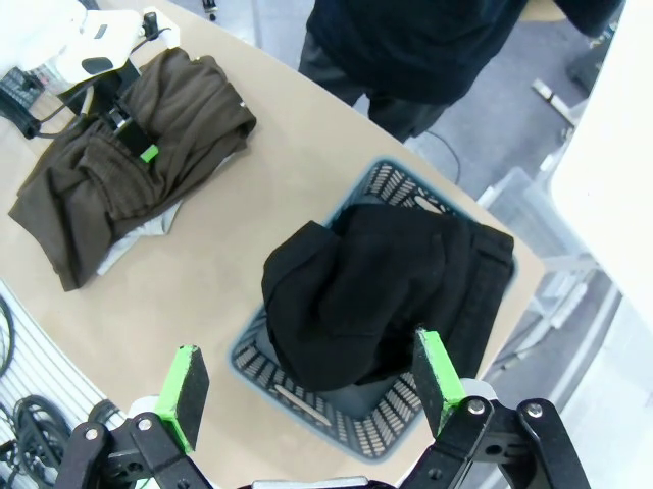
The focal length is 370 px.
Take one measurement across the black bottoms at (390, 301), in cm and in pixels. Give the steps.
Real size ≈ 19.7 cm
Opposite edges: (381, 204), (398, 374)
Size in pixels = √((398 - 381)² + (374 - 204)²) = 171 px
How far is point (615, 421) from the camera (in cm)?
102.2
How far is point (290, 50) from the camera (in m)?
1.469
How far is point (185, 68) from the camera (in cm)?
44.9
